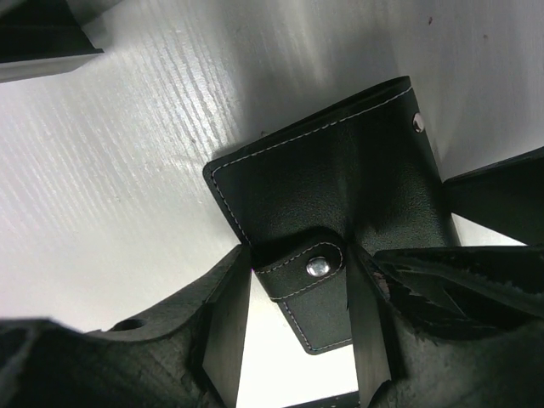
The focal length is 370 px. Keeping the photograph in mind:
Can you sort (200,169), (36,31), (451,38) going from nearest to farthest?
(36,31)
(451,38)
(200,169)

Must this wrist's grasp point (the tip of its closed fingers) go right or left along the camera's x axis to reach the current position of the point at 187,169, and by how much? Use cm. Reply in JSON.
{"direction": "left", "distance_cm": 4.4}

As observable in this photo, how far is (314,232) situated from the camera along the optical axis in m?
0.144

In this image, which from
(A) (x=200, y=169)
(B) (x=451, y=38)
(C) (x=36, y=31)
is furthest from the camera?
(A) (x=200, y=169)

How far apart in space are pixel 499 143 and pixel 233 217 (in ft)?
0.355

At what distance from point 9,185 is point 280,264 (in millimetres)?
113

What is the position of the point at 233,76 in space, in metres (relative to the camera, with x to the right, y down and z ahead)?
(-0.013, -0.045, 0.132)

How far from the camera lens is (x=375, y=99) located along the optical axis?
0.124 m

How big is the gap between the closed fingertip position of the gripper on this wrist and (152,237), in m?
0.064

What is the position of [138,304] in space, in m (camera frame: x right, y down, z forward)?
(-0.063, 0.048, 0.179)

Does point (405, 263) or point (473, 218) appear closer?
point (405, 263)

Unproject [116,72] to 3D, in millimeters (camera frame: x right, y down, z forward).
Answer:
(-54, -46, 134)

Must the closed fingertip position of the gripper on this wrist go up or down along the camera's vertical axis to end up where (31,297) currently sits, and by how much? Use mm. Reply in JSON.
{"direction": "down", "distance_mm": 25}

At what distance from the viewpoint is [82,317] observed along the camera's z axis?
0.603 feet

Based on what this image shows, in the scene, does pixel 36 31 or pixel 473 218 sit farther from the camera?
pixel 473 218

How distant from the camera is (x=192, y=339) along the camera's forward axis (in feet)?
0.225

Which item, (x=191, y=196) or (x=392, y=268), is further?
(x=191, y=196)

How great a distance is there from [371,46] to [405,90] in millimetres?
19

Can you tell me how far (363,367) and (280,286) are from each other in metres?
0.059

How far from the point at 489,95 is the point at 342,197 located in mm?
66

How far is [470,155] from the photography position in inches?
5.49

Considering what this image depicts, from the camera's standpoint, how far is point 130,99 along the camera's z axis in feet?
0.451

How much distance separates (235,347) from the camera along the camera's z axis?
0.104 meters

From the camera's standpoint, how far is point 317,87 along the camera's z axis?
0.132 meters

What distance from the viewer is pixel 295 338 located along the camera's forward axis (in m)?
0.185

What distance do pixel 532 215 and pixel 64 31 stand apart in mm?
156

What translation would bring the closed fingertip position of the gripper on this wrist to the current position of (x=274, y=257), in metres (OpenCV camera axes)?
(-0.010, 0.002, 0.001)
